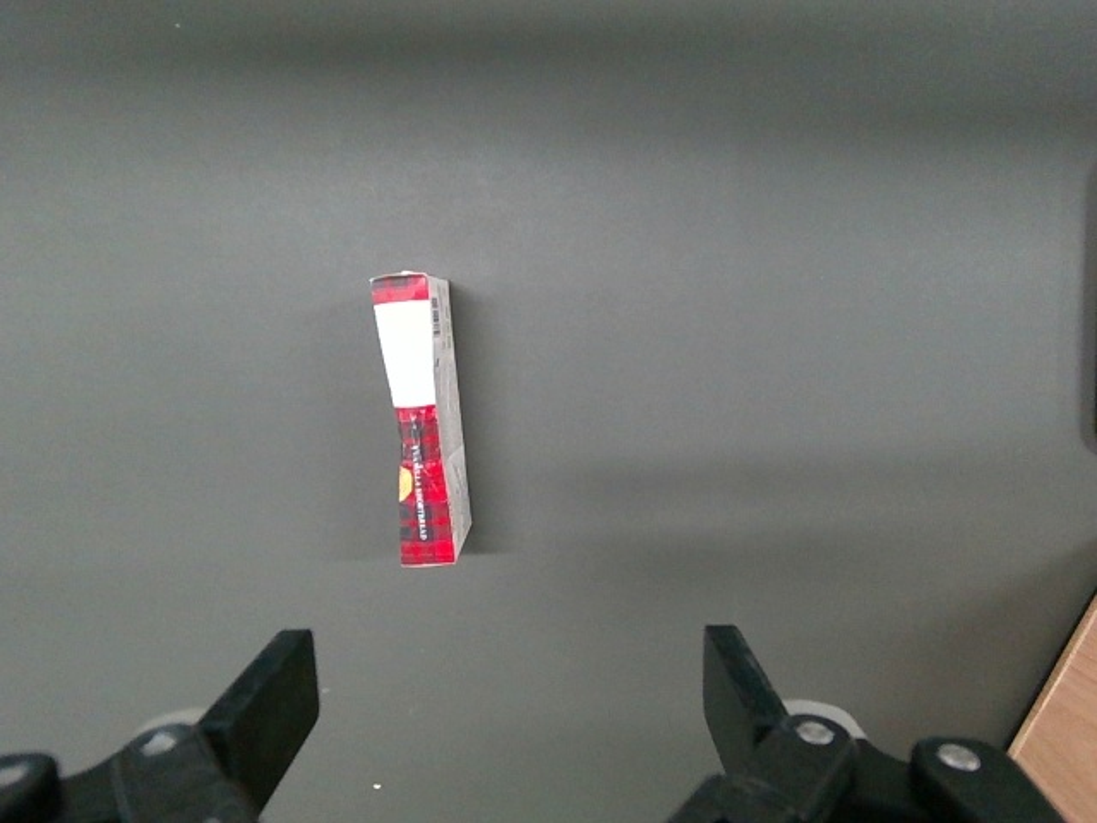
<question>Ignore everything else; how wide is the red-and-grey carton? Give it in mm. Leave out the unit.</question>
<answer>46</answer>
<question>Determine the length of the red-and-grey carton. Give it in mm. Leave out the unit.</question>
<answer>217</answer>
<question>depth from camera for the red-and-grey carton
Give it in mm. Leave out the unit.</question>
<answer>486</answer>
